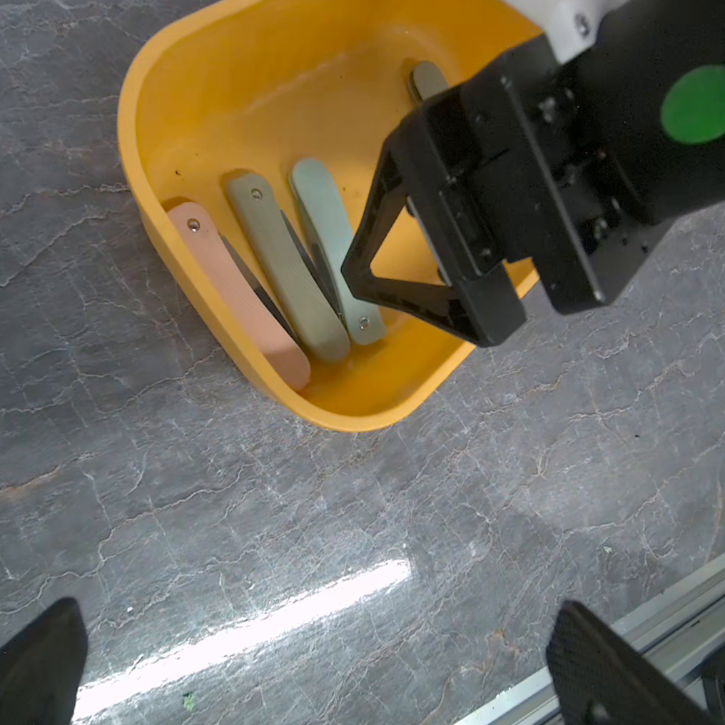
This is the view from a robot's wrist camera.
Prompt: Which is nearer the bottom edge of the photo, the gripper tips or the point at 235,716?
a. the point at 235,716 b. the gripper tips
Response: a.

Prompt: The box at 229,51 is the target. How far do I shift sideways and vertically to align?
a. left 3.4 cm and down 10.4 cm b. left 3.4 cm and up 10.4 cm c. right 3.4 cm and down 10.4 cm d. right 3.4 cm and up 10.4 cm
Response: b.

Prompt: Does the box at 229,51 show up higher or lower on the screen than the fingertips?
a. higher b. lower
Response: a.

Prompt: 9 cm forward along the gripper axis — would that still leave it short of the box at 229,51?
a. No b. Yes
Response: b.

